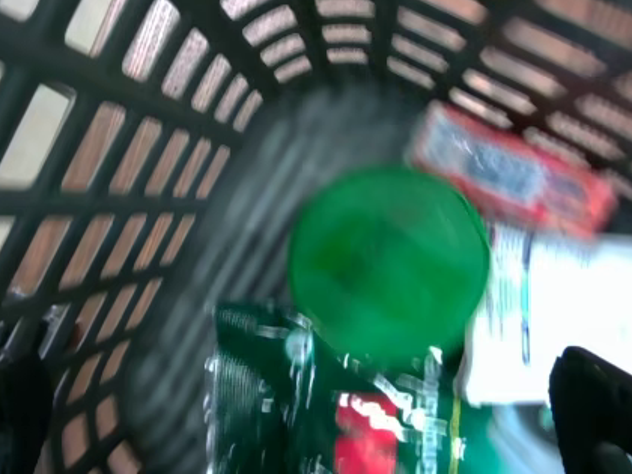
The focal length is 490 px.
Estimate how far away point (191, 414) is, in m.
0.248
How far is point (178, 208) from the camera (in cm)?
20.7
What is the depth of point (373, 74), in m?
0.232
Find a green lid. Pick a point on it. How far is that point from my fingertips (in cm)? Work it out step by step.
Where the fingertips would meet: pixel (299, 377), depth ≈ 9.5 cm
Green lid: pixel (387, 243), depth ≈ 15.7 cm
Ahead = object depth − fingertip depth = 15.7 − 9.5 = 6.2 cm
Right of the fingertips ≈ 2.8 cm
Down from the fingertips ≈ -2.1 cm
Distance = √(ahead² + right² + down²) = √(6.2² + 2.8² + (-2.1)²) = 7.1 cm
